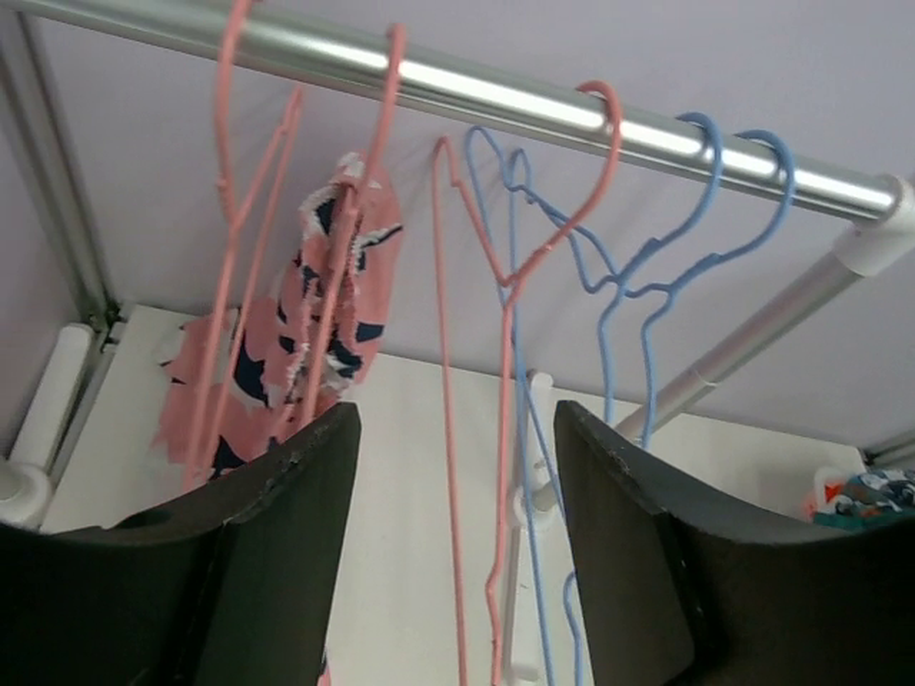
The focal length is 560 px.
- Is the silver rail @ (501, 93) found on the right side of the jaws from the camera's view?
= yes
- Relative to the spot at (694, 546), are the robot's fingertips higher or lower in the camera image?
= higher
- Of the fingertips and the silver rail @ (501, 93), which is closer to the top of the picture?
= the silver rail @ (501, 93)
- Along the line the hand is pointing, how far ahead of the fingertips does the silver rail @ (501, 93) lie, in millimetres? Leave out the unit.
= 97
